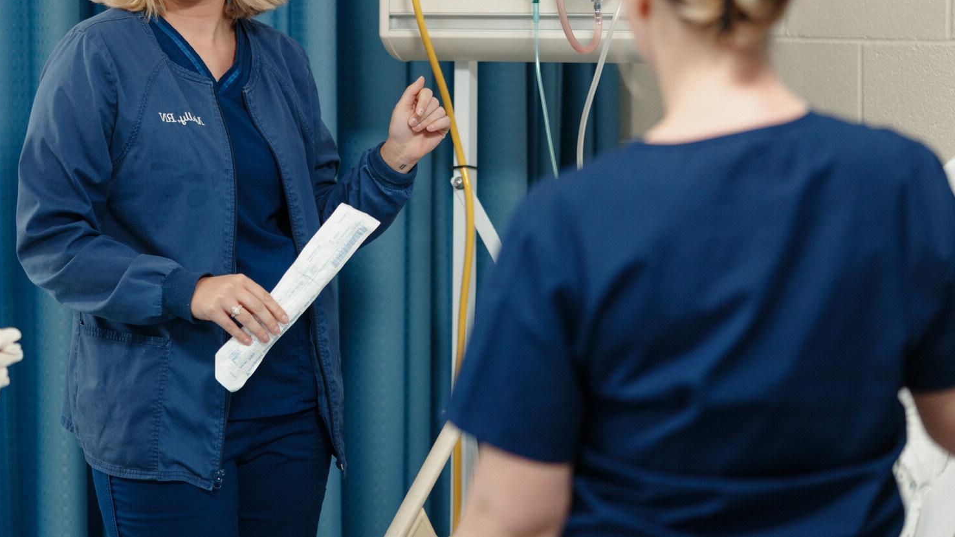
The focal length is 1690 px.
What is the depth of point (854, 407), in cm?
154.5
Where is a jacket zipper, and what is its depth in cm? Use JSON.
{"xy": [232, 271], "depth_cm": 229.6}
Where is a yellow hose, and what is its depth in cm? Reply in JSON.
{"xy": [466, 249], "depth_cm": 278.5}
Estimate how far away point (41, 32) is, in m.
2.707
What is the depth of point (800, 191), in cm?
149.8
